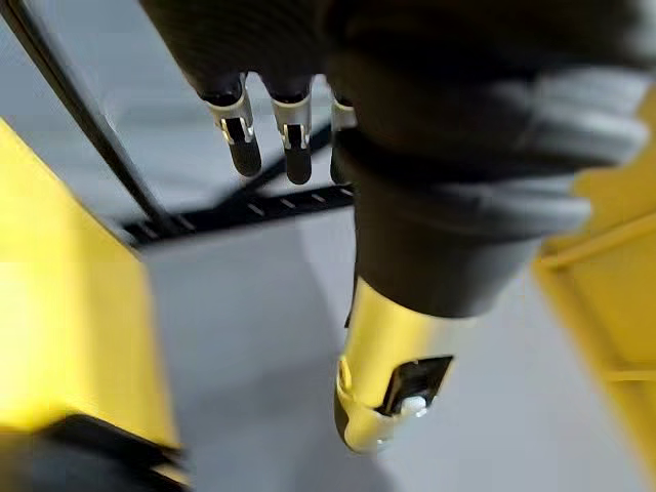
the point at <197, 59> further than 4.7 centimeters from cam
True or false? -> true
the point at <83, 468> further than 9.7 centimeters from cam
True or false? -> true
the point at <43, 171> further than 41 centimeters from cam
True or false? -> false
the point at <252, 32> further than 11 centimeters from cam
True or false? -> false
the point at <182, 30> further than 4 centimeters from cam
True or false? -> true
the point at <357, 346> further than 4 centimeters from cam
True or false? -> true
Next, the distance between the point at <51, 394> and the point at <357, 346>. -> 17.8 centimeters
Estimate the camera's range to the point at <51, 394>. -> 16.4 centimeters
